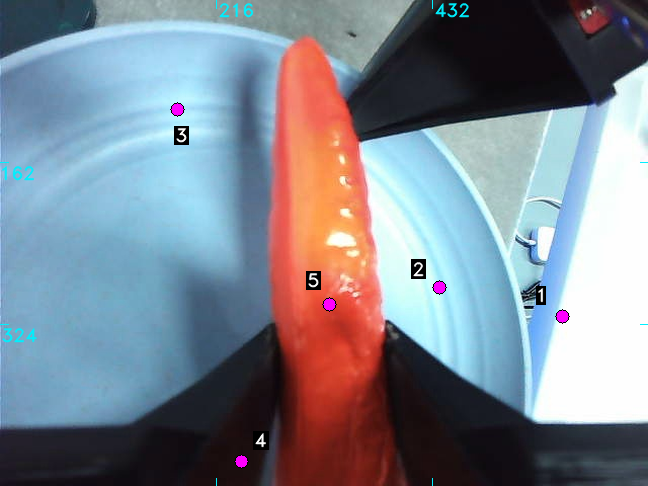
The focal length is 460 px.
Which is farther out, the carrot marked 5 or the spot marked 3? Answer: The spot marked 3 is further away.
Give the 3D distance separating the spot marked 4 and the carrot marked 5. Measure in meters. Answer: Around 0.038 meters.
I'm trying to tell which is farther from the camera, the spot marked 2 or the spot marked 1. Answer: It's the spot marked 1.
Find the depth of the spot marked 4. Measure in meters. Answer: Roughly 0.092 meters from the viewpoint.
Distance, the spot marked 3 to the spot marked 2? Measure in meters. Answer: Best guess: 0.142 meters.
